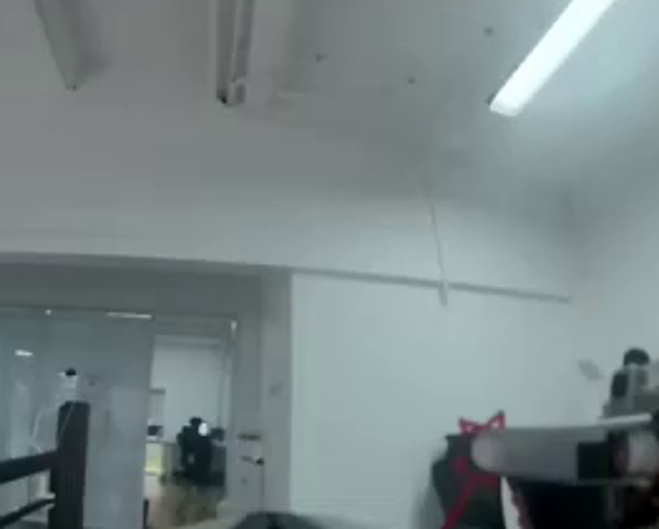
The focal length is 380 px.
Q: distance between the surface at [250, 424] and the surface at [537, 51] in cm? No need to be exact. 347 cm or so.
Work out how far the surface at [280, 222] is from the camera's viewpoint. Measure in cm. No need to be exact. Depth: 251 cm.
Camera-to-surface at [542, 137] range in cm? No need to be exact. Maybe 350 cm.
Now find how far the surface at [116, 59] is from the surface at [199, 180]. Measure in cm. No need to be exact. About 126 cm.
